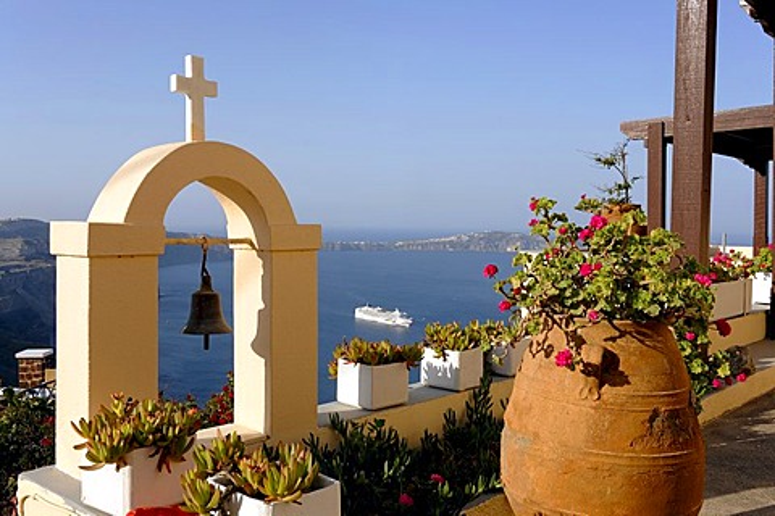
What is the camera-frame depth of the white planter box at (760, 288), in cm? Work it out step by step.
Opposite edges: (761, 272), (761, 304)
Physical size parallel to the image plane ≈ 39.4 cm
Size in the image = 304 - 272 = 32 px
Focal length ≈ 680 px
Distance = focal length · physical size / size in the image = 680 · 39.4 / 32 = 837.2 cm
